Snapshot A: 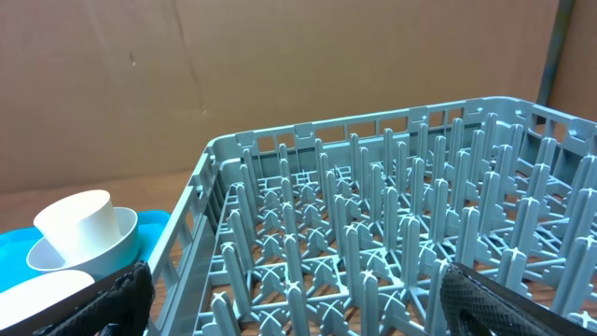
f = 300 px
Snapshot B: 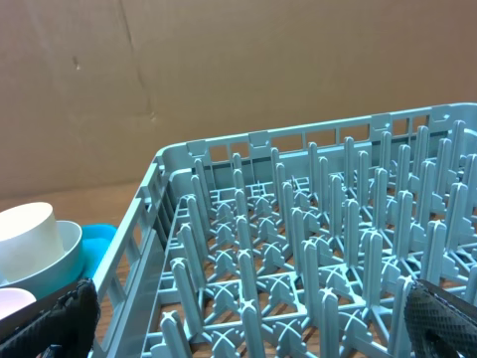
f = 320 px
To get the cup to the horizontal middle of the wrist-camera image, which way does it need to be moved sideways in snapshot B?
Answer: Right
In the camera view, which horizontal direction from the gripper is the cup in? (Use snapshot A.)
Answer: Left
